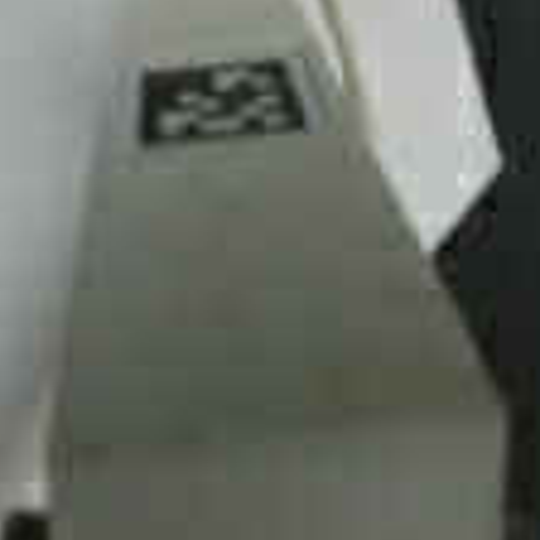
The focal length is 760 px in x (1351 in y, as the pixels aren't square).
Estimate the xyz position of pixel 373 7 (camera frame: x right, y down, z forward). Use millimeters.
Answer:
(21, -30, 158)

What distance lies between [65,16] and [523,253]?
0.410 feet

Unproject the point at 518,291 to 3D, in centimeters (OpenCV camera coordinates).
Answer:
(6.6, 0.3, 21.3)

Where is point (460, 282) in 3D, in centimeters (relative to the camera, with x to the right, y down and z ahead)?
(5.0, 0.2, 20.9)

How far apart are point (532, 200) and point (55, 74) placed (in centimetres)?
12.5

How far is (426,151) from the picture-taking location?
0.549 ft

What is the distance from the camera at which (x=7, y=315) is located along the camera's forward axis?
181 millimetres

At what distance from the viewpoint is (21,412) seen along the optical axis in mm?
186

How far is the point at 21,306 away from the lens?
181mm

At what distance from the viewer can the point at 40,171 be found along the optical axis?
0.575 feet

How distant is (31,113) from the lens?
172mm

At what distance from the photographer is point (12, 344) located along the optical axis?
7.19 inches

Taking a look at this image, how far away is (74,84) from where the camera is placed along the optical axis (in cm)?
17.3

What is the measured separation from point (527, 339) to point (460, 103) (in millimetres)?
66

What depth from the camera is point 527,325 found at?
216mm
